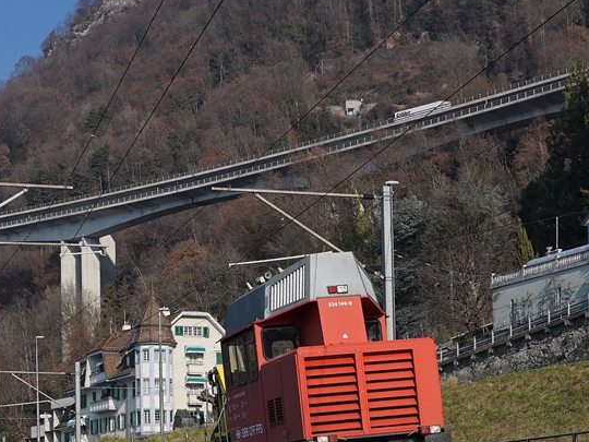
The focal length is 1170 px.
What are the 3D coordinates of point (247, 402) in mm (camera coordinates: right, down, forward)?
(-828, 3169, 20419)

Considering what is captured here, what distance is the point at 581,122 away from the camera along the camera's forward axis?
75.7 metres

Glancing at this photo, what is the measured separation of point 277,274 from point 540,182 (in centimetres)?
5908

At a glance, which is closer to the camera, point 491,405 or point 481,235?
point 491,405

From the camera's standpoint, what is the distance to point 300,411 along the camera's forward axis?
697 inches

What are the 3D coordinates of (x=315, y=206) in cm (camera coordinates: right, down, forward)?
(131, -87, 7445)

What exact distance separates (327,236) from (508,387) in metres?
23.7

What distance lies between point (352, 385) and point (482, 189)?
62.5 meters

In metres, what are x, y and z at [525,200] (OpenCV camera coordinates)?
(15.26, -1.32, 79.68)

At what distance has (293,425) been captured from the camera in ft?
59.0

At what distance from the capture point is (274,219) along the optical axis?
7953 cm

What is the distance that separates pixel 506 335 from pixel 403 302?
59.8 ft

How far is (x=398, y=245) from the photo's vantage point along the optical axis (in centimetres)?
7507

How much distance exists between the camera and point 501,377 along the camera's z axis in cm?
5154

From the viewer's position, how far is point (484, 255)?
71.5 metres

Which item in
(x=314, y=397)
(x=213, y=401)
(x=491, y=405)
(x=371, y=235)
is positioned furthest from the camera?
(x=371, y=235)

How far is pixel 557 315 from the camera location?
53863 millimetres

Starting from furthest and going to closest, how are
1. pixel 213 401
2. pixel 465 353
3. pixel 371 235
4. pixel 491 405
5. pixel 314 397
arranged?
pixel 371 235, pixel 465 353, pixel 491 405, pixel 213 401, pixel 314 397

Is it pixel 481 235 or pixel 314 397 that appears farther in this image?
pixel 481 235

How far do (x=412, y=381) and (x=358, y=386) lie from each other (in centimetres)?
88

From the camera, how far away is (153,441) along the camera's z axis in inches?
2224

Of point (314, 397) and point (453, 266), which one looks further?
point (453, 266)

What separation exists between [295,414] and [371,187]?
6283 cm
